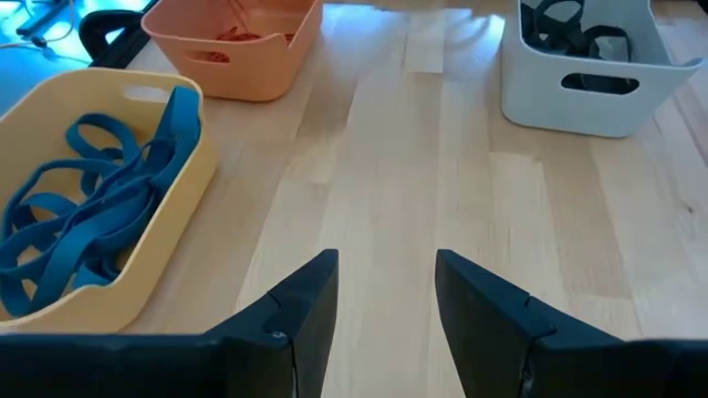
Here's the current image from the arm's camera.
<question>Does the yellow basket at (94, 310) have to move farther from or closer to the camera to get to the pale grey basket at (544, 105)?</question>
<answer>farther</answer>
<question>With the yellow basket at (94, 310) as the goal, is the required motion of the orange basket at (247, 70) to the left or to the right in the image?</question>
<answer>left</answer>
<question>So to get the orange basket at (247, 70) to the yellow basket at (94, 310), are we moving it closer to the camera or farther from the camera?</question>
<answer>closer</answer>
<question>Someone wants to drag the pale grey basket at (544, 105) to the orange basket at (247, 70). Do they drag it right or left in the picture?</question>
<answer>left</answer>
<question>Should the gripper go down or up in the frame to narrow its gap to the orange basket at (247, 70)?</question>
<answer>up</answer>
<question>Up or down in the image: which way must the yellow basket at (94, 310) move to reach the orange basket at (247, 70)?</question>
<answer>up</answer>
